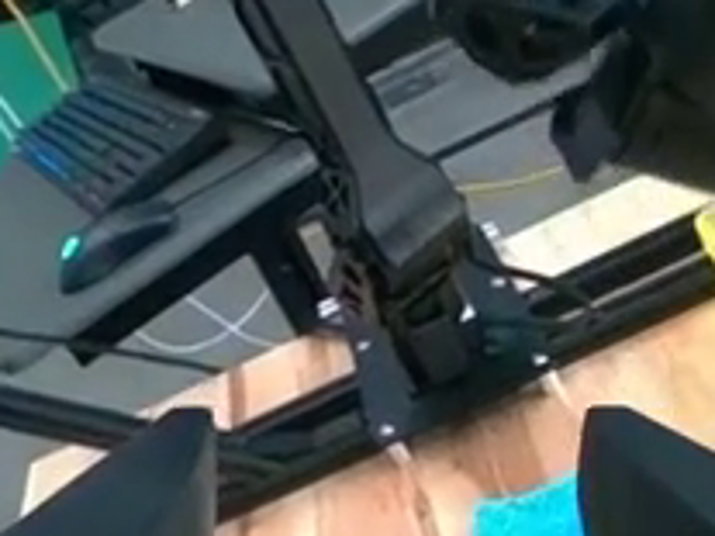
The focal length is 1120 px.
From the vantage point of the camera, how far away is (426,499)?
69.1cm

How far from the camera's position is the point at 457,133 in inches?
127.66

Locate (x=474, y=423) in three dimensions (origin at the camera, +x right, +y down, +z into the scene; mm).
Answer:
(75, 101, 731)

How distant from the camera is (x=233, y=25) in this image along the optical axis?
4.280 ft

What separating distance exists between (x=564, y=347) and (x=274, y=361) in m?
0.266

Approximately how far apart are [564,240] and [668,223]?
99 mm

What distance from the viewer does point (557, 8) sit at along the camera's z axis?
0.404 m

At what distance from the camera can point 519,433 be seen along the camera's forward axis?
701mm

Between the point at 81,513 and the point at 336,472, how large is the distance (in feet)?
2.238

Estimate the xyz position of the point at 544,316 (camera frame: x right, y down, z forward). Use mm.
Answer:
(125, 33, 765)

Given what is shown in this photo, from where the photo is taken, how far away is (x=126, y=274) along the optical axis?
1029mm

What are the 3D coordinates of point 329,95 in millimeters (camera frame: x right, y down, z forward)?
(-16, -98, 637)

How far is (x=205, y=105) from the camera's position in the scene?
1.235m

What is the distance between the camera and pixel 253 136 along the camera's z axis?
1164 mm

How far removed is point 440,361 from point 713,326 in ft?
0.559

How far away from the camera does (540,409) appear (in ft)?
2.334
